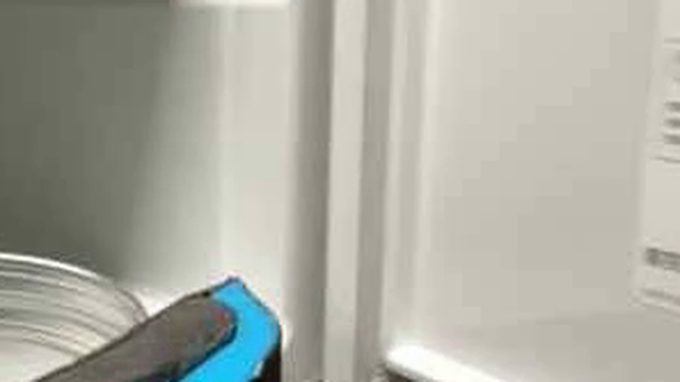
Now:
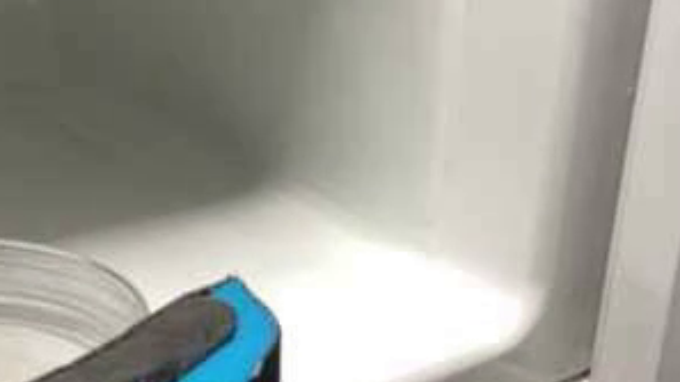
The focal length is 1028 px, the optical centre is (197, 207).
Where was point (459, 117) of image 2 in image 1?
[234, 225]
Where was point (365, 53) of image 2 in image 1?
[176, 191]
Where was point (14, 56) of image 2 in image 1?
out of view
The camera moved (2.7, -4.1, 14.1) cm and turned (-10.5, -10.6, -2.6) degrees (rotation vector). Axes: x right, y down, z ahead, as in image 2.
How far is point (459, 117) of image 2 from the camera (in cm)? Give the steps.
Same point in image 1: (234, 225)
Lens distortion: small
Corrected for the turn = (234, 225) rotated by (10.5, 10.6, 2.6) degrees = (434, 39)
Shift in y = 39 − 117 = -78 px
Pixels from centre = 39 − 207 = -168 px
Depth = (focal length × move down − pixels from centre × move ahead) ÷ shift = (1028 × (-4.1) − (-168) × 14.1) ÷ (-78) = (-4214.8 − (-2368.8)) ÷ (-78) = -1846 ÷ (-78) = 23.7 cm
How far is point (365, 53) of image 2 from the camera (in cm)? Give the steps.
Same point in image 1: (176, 191)
Lens distortion: small
Corrected for the turn = (176, 191) rotated by (10.5, 10.6, 2.6) degrees = (375, 1)
Shift in y = 1 − 53 = -52 px
Pixels from centre = 1 − 207 = -206 px
Depth = (focal length × move down − pixels from centre × move ahead) ÷ shift = (1028 × (-4.1) − (-206) × 14.1) ÷ (-52) = (-4214.8 − (-2904.6)) ÷ (-52) = -1310.2 ÷ (-52) = 25.2 cm
